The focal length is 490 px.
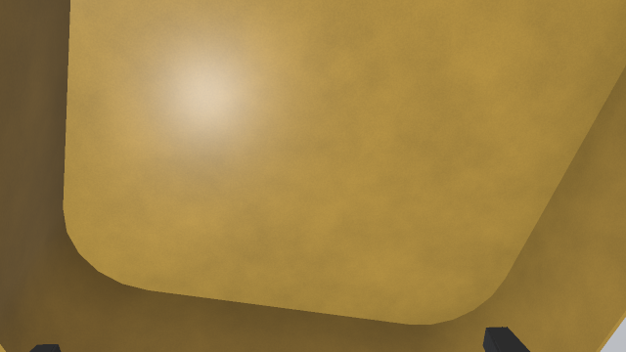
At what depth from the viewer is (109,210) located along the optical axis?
0.890 feet

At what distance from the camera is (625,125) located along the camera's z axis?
0.826 ft

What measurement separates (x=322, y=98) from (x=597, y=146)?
6.07 inches

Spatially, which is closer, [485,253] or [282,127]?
[282,127]

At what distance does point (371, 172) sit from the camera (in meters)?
0.276

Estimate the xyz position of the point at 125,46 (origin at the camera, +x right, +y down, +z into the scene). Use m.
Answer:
(-0.088, -0.061, 0.230)

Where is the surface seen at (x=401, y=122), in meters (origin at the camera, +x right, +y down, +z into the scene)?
(0.048, -0.029, 0.262)

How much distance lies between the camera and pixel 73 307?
259mm

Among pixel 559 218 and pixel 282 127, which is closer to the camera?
pixel 282 127

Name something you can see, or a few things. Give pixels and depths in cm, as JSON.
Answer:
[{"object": "bin", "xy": [311, 174], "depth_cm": 27.3}]

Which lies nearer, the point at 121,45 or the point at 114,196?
the point at 121,45

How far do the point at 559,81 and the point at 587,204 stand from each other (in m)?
0.069

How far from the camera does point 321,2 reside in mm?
229

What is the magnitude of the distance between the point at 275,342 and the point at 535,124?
0.641 feet

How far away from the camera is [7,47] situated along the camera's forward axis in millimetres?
166

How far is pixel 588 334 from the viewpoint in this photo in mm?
250

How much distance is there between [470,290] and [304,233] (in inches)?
4.89

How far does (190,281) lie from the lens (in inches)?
11.83
